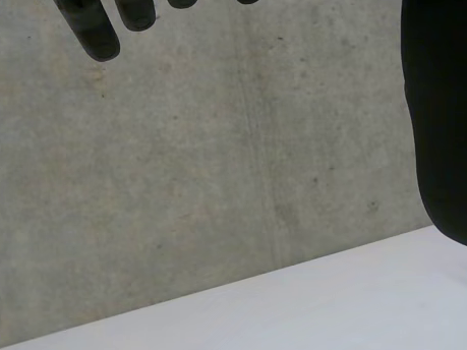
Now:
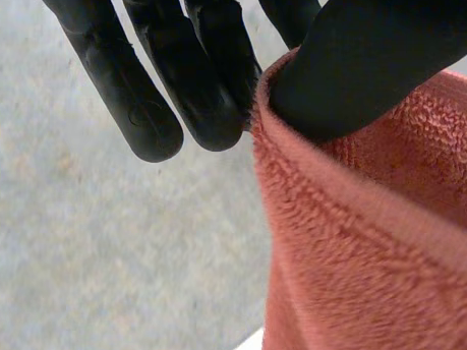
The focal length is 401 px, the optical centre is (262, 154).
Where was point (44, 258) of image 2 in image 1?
[45, 152]
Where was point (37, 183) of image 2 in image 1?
[64, 84]
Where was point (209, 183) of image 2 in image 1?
[215, 145]
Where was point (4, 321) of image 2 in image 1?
out of view
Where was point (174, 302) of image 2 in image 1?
[143, 236]
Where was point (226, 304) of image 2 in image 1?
[187, 257]
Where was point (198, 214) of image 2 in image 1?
[195, 169]
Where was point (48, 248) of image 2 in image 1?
[52, 145]
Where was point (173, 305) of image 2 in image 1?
[141, 239]
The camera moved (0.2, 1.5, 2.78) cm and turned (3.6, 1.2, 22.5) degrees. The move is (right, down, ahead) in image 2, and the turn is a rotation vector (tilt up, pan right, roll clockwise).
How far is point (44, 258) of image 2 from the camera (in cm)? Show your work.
In image 1: (45, 152)
Lens distortion: small
Without the rotation = (45, 152) rotated by (-3.6, -1.2, -22.5) degrees = (53, 263)
Disparity in x = 53 − 44 = 9 px, too small to triangulate
Depth ≈ 60.3 cm
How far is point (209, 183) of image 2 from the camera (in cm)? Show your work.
In image 1: (215, 145)
Lens distortion: small
Without the rotation = (215, 145) rotated by (-3.6, -1.2, -22.5) degrees = (212, 190)
Disparity in y = 190 − 183 = 7 px, too small to triangulate
Depth ≈ 68.0 cm
